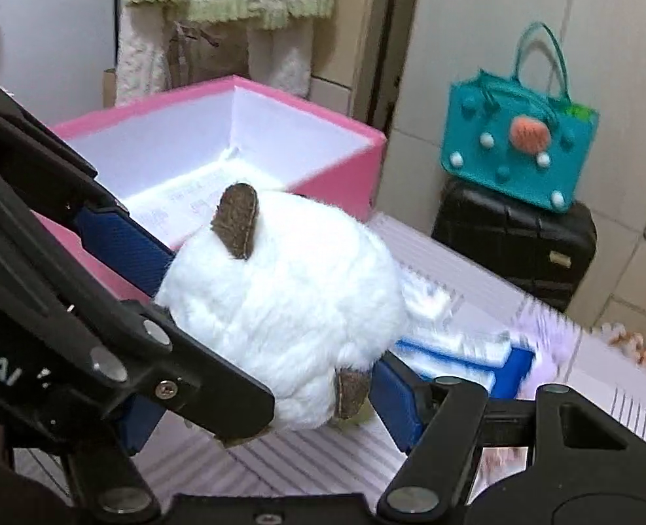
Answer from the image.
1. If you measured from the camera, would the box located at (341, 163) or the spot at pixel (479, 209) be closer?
the box located at (341, 163)
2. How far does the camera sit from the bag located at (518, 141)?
0.842 metres
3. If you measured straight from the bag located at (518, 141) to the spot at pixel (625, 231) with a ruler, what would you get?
0.419 metres
